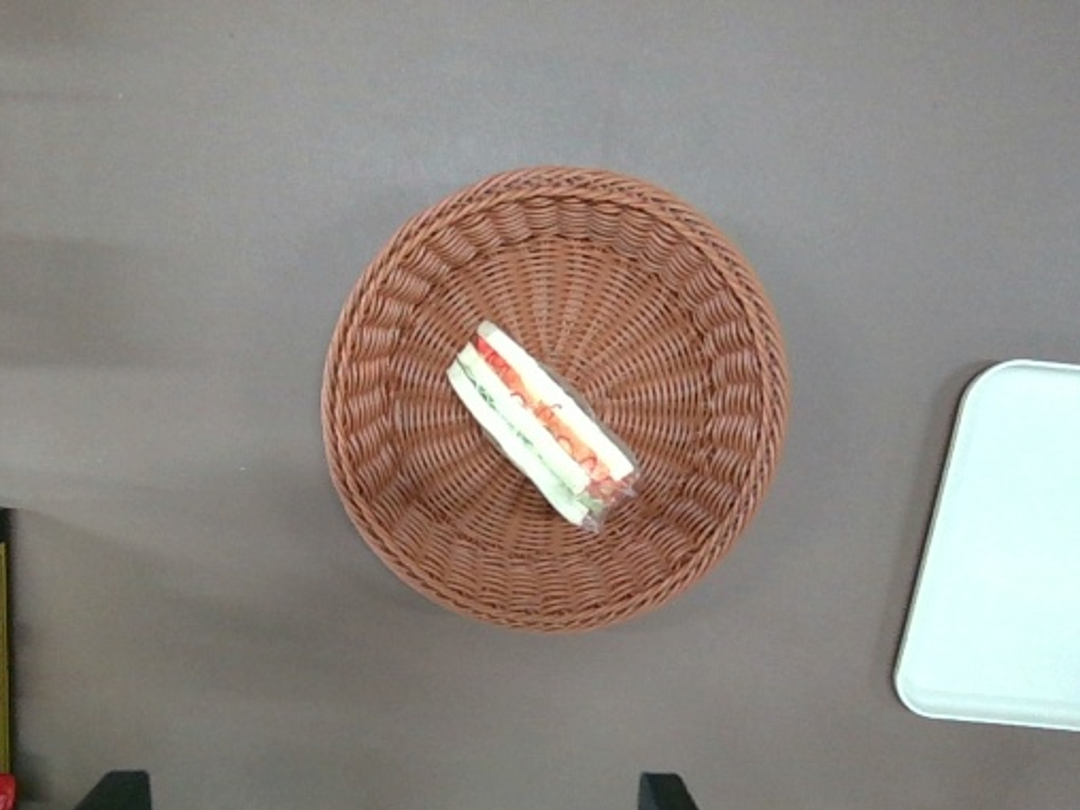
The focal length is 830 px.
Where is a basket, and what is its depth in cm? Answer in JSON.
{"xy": [415, 500], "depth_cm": 58.3}
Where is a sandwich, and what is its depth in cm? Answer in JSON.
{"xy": [541, 424], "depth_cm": 49.0}
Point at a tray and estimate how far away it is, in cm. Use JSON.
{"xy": [1032, 553], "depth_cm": 59.0}
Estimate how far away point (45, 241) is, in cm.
55.9
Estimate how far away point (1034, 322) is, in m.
0.55
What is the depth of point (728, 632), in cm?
61.5
